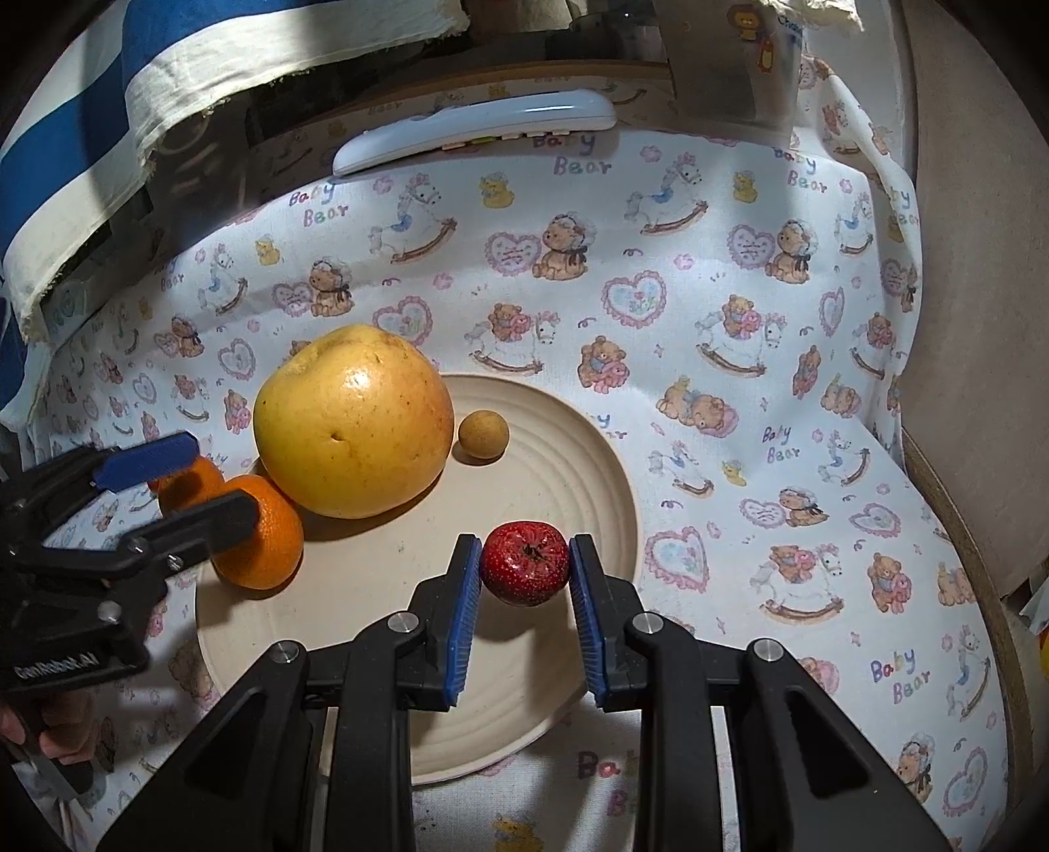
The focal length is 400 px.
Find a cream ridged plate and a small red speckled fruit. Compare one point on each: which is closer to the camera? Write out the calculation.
Cream ridged plate: at (591, 471), depth ~ 16.8 cm
Small red speckled fruit: at (524, 562), depth ~ 10.7 cm
Depths: 10.7 < 16.8
Closer: small red speckled fruit
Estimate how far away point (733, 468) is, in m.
0.215
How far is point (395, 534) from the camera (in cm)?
16.7
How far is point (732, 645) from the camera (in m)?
0.125
